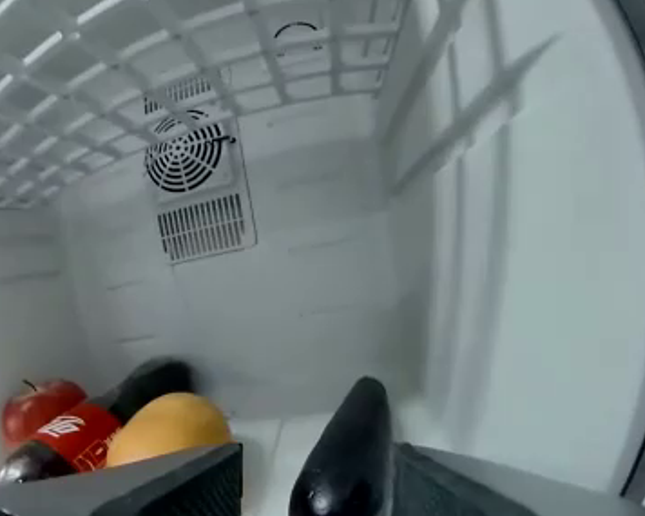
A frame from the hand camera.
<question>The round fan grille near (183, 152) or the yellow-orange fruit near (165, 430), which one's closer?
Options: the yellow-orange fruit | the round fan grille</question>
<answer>the yellow-orange fruit</answer>
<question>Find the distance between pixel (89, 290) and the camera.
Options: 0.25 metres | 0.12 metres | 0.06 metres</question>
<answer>0.25 metres</answer>
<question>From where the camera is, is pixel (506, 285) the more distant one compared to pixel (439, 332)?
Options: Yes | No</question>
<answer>No</answer>
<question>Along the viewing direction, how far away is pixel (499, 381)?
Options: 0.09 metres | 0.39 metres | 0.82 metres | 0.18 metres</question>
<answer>0.09 metres</answer>
